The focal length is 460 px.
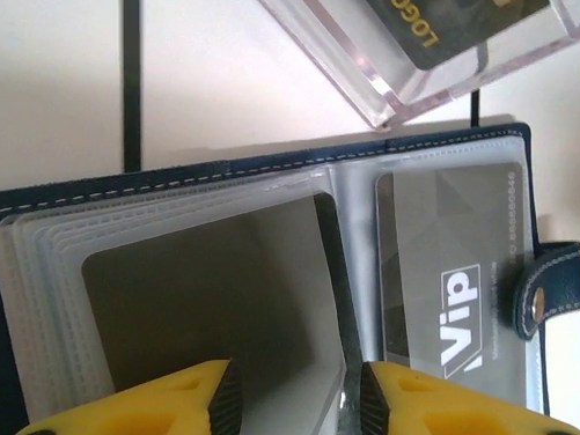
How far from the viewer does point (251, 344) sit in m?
0.094

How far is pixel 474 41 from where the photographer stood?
0.105 metres

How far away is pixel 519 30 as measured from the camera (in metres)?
0.095

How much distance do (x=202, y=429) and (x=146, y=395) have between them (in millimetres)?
14

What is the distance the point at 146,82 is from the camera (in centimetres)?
9.3

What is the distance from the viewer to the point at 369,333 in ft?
0.359

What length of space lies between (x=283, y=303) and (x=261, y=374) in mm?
15

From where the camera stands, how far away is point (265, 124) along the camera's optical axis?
0.106 m

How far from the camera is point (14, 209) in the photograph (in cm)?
7.6

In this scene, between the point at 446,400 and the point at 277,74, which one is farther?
the point at 277,74

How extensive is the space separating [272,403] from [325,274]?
1.16 inches

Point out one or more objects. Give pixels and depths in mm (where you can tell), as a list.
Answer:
- clear sleeve leaf (272,282)
- grey card (446,271): 121 mm

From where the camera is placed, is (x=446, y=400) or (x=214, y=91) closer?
(x=446, y=400)

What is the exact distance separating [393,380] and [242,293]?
1.30 inches

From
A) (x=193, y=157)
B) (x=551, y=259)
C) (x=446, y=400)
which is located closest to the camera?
(x=446, y=400)

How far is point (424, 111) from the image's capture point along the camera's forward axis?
117mm

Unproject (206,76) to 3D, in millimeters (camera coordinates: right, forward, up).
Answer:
(-18, 98, 30)

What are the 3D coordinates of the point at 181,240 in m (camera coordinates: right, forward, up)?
(-0.021, 0.087, -0.004)
